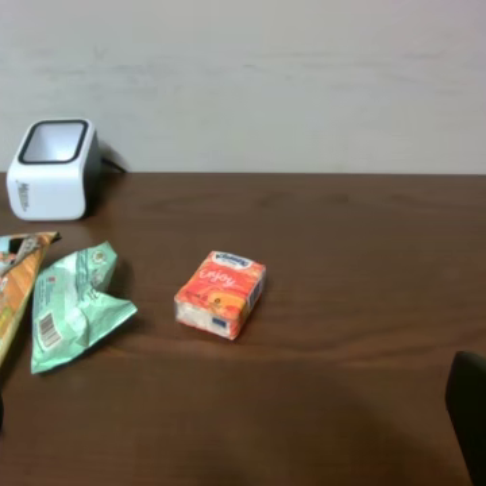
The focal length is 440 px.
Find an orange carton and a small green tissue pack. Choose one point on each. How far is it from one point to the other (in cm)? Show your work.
Orange carton: pixel (216, 297), depth ~ 33.1 cm
Small green tissue pack: pixel (78, 312), depth ~ 30.9 cm
Difference across the image ~ 9.8 cm
Depth difference = 33.1 - 30.9 = 2.2 cm
Straight-line distance = sqrt(difference across the image**2 + depth difference**2) = sqrt(9.8**2 + 2.2**2) = 10.0 cm
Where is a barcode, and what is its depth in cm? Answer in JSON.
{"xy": [49, 336], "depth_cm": 30.9}
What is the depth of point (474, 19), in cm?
49.1
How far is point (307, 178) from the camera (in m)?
0.586
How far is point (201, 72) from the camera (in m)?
0.548
